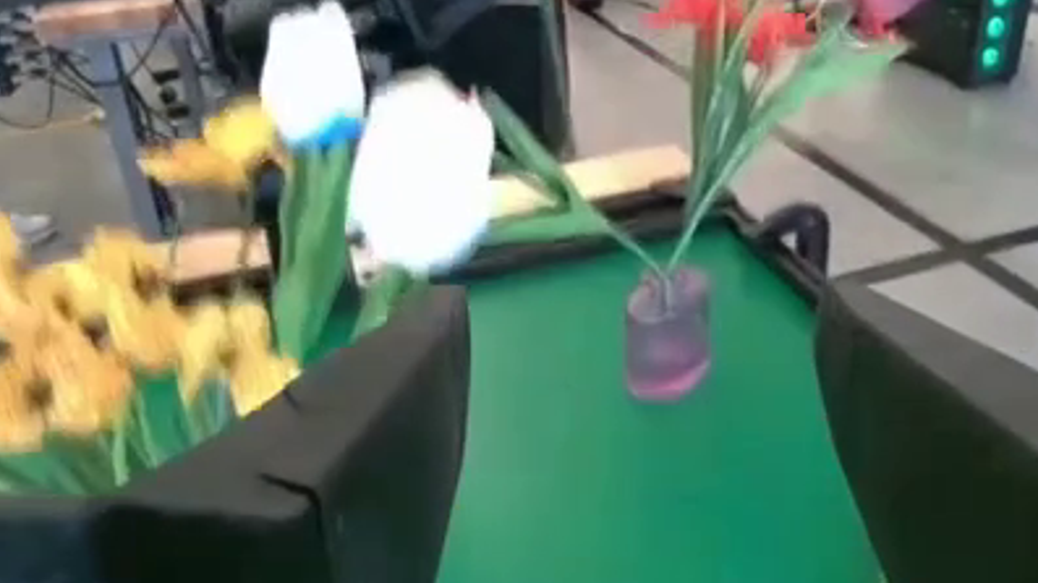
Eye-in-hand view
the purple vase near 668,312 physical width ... 5.4 cm
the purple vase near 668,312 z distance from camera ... 54.7 cm
